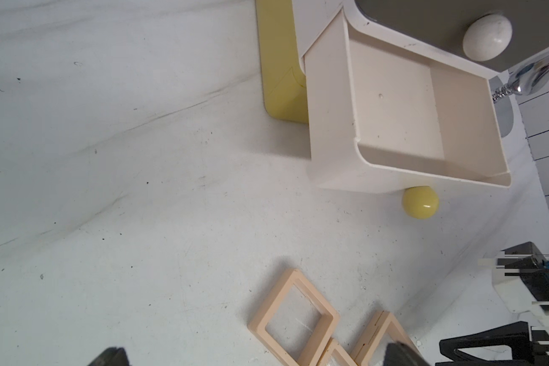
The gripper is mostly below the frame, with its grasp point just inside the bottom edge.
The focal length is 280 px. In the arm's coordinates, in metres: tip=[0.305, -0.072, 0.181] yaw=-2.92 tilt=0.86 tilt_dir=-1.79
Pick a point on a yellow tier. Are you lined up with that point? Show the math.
Yellow tier: pixel (281, 51)
Where the gripper would land if it went straight down: (160, 315)
Gap right in the picture ≈ 0.091 m
Gap up in the picture ≈ 0.238 m
Picture right, in the arm's axes = (cos(yaw), sin(yaw)) = (cos(-2.92), sin(-2.92)) = (-0.976, -0.220)
Picture up, in the arm's axes = (-sin(yaw), cos(yaw)) = (0.220, -0.976)
Move = gap right * picture right + gap up * picture up = 0.091 * (-0.976, -0.220) + 0.238 * (0.220, -0.976) = (-0.036, -0.252) m
Goal = tip + move = (0.305, -0.072) + (-0.036, -0.252) = (0.269, -0.324) m
Distance to move = sqrt((-0.036)^2 + (-0.252)^2) = 0.255 m
Lined up (within 0.02 m)? 0.255 >= 0.02, so no
